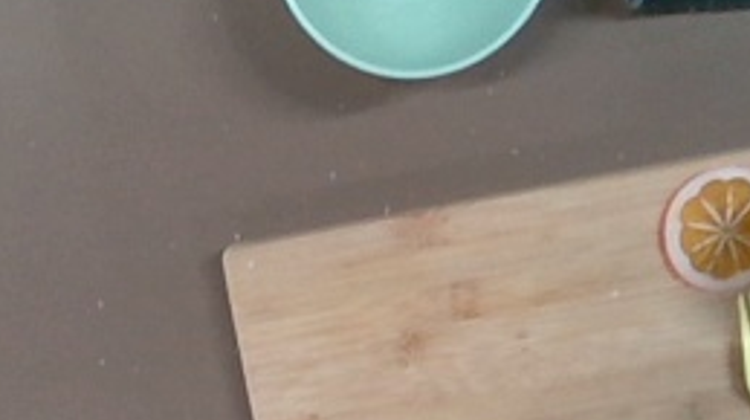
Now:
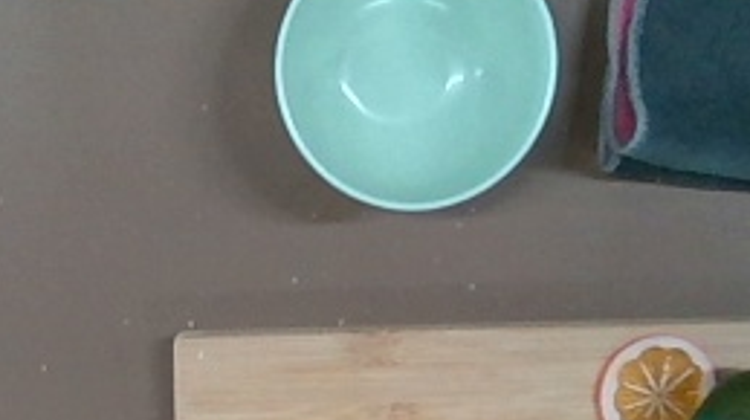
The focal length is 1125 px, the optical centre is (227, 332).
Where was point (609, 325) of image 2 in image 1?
[663, 167]
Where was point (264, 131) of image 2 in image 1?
[279, 29]
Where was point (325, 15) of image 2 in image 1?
out of view
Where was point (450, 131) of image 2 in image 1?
out of view
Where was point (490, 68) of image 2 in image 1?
out of view
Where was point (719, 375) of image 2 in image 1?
out of view
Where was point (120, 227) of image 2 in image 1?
[151, 151]
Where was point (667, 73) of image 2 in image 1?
out of view
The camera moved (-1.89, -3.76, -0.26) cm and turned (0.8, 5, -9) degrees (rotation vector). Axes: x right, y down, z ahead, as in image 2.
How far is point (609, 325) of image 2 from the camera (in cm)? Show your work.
Match in image 1: (663, 167)
Lens distortion: small
With the camera's turn undone = (663, 167) rotated by (-0.8, -5, 9) degrees = (572, 248)
Parallax in y = 248 - 325 = -77 px
Pixels from centre = 248 - 332 = -84 px
Depth = (focal length * move down - pixels from centre * move ahead) / parallax = (1125 * (-3.76) - (-84) * (-0.26)) / (-77) = (-4230 - 21.84) / (-77) = -4251.84 / (-77) = 55.2 cm
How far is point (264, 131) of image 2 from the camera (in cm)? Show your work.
Match in image 1: (279, 29)
Lens distortion: small
With the camera's turn undone = (279, 29) rotated by (-0.8, -5, 9) degrees = (226, 50)
Parallax in y = 50 - 131 = -81 px
Pixels from centre = 50 - 332 = -282 px
Depth = (focal length * move down - pixels from centre * move ahead) / parallax = (1125 * (-3.76) - (-282) * (-0.26)) / (-81) = (-4230 - 73.32) / (-81) = -4303.32 / (-81) = 53.1 cm
